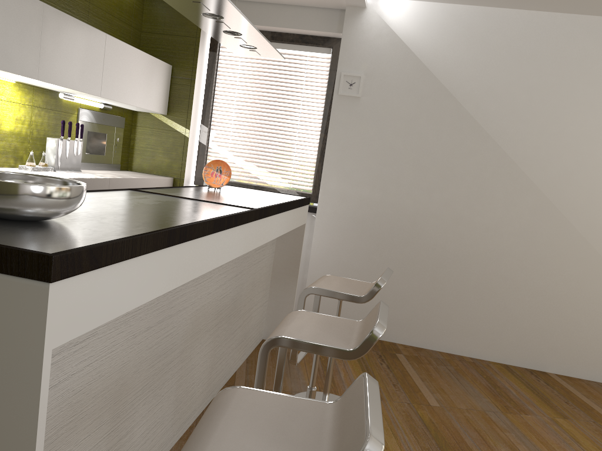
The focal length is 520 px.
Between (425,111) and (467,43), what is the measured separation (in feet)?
1.96

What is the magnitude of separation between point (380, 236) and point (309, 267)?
65 cm

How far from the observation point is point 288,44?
15.1ft

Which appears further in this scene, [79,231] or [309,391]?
[309,391]

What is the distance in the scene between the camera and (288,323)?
207 centimetres

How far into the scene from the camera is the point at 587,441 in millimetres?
3044

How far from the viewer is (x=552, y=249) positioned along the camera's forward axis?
4.07m

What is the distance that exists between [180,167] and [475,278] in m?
2.71

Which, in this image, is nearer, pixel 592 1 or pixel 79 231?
pixel 79 231

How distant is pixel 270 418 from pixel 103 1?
12.5 ft

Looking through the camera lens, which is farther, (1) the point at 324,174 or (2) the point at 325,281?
(1) the point at 324,174

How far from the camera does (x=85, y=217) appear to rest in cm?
151

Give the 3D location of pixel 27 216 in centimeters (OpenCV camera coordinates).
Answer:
(-66, -2, 127)

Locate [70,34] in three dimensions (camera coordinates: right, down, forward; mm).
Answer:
(-1414, -1176, 3203)

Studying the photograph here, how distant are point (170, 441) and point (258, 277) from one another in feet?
4.54

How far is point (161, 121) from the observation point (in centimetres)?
468

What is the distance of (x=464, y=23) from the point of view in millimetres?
4040

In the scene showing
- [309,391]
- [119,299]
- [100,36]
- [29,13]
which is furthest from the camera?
[100,36]

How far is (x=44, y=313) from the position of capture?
100 centimetres

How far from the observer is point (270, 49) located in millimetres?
2959

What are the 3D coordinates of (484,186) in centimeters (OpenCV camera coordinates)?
(145, -31, 412)

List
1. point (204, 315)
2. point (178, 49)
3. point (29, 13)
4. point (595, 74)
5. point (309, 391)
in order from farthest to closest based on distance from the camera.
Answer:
point (178, 49) → point (595, 74) → point (29, 13) → point (204, 315) → point (309, 391)

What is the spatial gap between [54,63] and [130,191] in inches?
47.8
